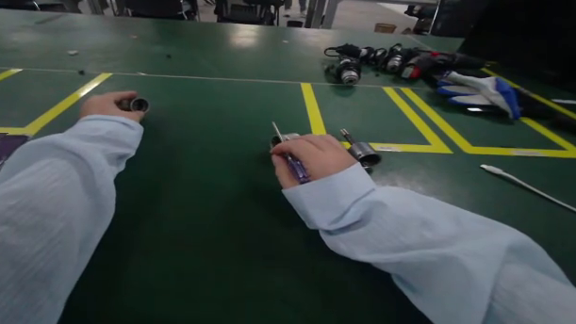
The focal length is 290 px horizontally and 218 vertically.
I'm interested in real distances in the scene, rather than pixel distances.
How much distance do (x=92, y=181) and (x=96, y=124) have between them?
0.276ft

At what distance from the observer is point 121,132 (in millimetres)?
304

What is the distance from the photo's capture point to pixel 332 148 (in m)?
0.276

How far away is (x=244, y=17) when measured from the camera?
7.415ft

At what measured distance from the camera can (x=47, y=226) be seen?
0.212 meters

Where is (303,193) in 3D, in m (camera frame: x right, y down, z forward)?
(0.012, 0.034, 0.254)

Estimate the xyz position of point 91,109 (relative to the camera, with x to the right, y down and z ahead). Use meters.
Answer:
(-0.239, -0.085, 0.332)

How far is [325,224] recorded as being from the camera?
0.837ft

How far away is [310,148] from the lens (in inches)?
10.62

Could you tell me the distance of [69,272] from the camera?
0.211m

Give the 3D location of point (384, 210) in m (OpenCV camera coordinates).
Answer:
(0.073, 0.047, 0.238)

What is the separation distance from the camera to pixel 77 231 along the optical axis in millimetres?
228

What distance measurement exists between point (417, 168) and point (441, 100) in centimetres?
28.9

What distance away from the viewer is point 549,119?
56.5 centimetres
